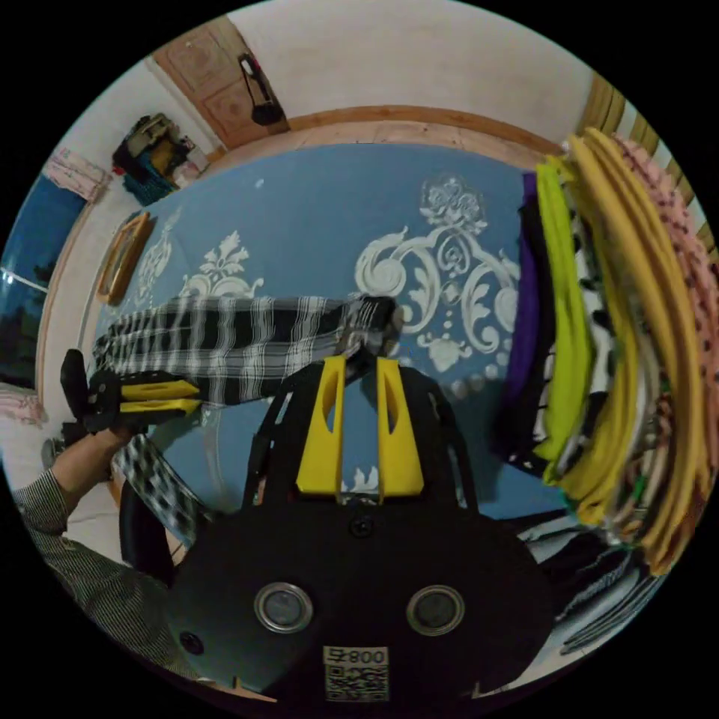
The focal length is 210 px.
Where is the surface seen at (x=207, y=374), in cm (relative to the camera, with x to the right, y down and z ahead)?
(-30.8, 1.5, 35.2)

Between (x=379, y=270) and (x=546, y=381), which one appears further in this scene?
(x=379, y=270)

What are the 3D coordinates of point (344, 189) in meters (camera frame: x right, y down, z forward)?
(-0.038, -0.375, 0.352)

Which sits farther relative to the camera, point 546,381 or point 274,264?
point 274,264

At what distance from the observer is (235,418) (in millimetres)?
345

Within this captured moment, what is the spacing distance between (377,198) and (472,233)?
0.196m

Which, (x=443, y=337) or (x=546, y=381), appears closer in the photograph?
(x=546, y=381)

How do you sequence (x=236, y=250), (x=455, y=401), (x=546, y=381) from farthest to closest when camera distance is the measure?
(x=236, y=250) > (x=455, y=401) > (x=546, y=381)

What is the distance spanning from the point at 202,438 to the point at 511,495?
1.944 feet

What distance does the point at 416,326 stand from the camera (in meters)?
0.301

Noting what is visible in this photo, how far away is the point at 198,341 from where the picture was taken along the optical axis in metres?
0.372

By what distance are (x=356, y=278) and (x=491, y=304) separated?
221 millimetres

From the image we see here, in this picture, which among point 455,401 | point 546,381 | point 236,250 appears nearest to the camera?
point 546,381

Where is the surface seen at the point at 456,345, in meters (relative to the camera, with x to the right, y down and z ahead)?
(0.139, -0.030, 0.288)

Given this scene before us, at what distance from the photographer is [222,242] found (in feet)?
1.311

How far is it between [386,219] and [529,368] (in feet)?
1.112

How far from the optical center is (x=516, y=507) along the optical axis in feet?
0.778

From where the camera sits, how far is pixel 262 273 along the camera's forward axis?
36.3cm

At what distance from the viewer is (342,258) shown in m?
0.334

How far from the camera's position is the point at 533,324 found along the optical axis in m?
0.216

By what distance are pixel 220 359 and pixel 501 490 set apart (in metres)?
0.543

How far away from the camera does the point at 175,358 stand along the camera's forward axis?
37.8cm

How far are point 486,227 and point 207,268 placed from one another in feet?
2.028
